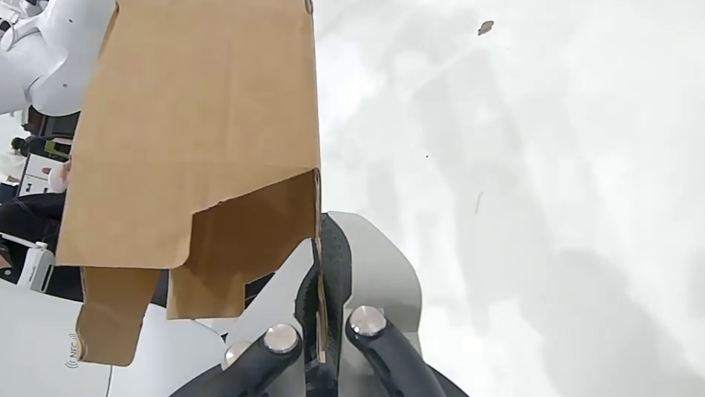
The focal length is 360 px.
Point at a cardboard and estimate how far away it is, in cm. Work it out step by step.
Location: (197, 168)
Endpoints: (73, 146), (318, 142)
Size in the image = √((318 - 73)² + (146 - 142)²) = 245 px
Physical size ≈ 7.4 cm
Depth = focal length × physical size / size in the image = 360 × 7.4 / 245 = 10.9 cm
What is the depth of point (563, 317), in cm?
21.7
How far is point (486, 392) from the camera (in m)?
0.240
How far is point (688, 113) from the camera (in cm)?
18.8
